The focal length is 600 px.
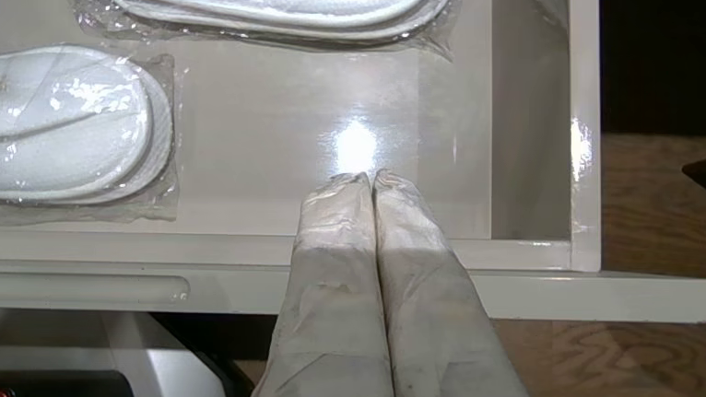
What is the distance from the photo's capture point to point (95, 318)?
0.560 meters

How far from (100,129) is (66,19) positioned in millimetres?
107

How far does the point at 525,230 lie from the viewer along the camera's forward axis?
1.200 feet

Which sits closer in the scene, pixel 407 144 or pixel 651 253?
pixel 407 144

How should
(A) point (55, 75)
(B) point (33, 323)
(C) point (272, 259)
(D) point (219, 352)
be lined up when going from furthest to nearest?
(D) point (219, 352) → (B) point (33, 323) → (A) point (55, 75) → (C) point (272, 259)

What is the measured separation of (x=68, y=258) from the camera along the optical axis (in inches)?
10.42

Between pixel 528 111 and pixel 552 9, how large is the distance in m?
0.063

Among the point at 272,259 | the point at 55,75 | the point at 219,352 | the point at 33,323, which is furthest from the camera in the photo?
the point at 219,352

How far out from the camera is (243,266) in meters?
0.252

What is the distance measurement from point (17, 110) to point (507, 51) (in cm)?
34.1

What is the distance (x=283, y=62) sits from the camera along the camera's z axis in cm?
45.1

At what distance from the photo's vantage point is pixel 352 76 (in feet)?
1.483

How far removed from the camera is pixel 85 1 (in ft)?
1.466

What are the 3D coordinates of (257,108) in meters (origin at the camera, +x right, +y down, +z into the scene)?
(-0.072, -0.067, 0.448)

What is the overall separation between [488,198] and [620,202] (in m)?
0.489

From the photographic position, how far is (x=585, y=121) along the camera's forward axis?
30.5cm

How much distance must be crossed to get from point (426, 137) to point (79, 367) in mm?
397

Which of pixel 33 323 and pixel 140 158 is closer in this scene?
pixel 140 158

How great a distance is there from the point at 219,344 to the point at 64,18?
0.489 metres

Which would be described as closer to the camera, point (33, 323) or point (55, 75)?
point (55, 75)

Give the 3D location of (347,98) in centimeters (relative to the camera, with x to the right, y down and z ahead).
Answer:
(-0.5, -7.4, 45.0)

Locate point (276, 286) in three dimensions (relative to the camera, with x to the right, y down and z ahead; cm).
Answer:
(-3.1, 3.6, 23.8)

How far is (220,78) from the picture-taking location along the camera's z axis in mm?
449
